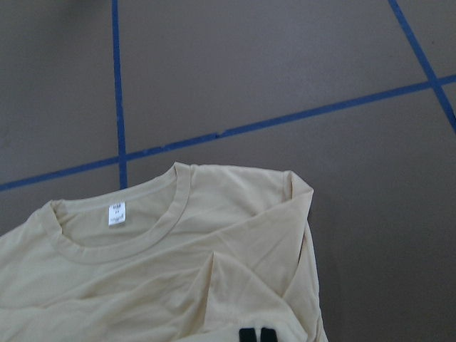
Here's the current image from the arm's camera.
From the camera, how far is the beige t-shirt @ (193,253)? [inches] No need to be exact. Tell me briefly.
That's 14 inches.
